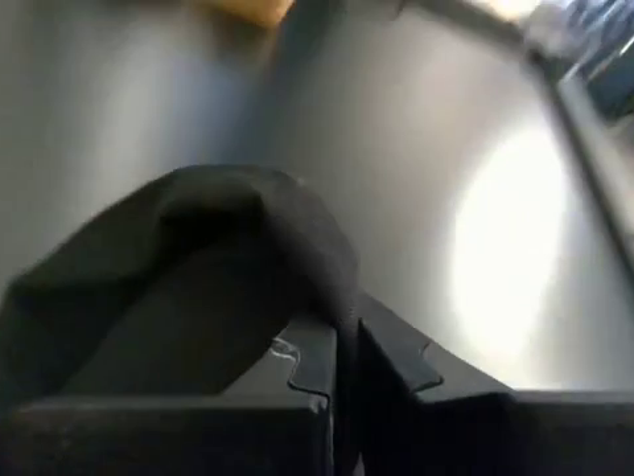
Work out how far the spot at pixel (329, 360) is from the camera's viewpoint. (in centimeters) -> 6.9
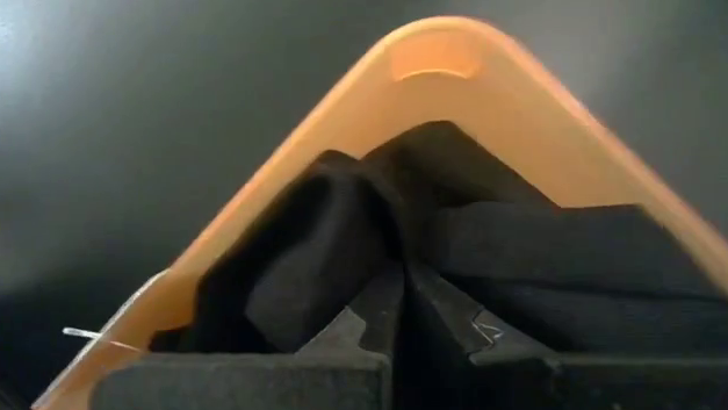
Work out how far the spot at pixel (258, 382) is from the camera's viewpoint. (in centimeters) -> 3.5
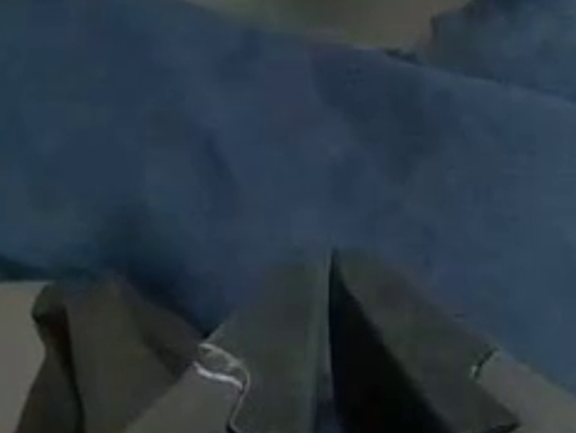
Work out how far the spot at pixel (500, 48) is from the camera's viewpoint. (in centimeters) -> 22.0
